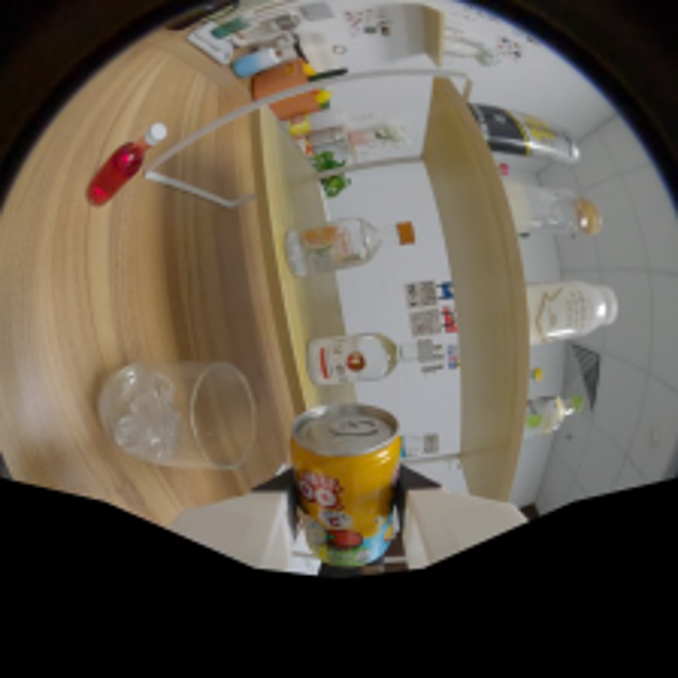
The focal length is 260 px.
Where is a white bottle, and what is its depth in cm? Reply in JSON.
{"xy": [331, 361], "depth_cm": 19.9}
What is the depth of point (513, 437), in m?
0.166
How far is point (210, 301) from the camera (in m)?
0.323
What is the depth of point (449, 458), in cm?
38.0
